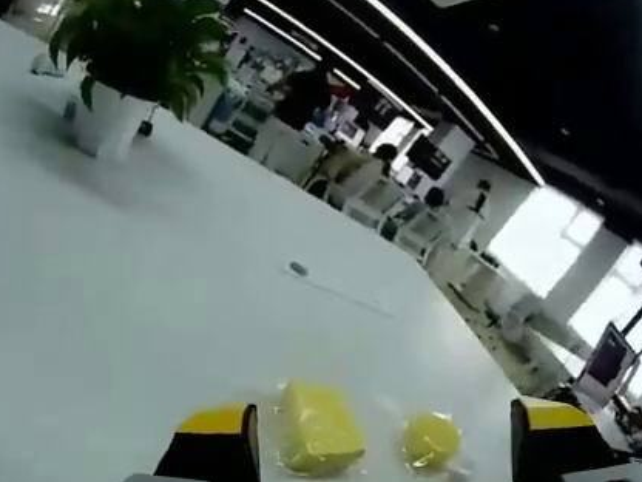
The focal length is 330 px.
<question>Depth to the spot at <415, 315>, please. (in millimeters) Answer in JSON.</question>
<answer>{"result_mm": 804}</answer>
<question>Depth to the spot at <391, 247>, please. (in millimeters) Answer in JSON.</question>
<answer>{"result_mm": 1296}</answer>
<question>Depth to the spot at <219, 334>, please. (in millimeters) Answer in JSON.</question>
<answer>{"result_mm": 368}</answer>
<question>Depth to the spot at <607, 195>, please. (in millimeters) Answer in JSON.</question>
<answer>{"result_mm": 3428}</answer>
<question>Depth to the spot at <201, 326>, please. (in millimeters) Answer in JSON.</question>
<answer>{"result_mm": 360}</answer>
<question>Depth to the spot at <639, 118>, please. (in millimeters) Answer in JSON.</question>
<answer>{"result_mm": 1735}</answer>
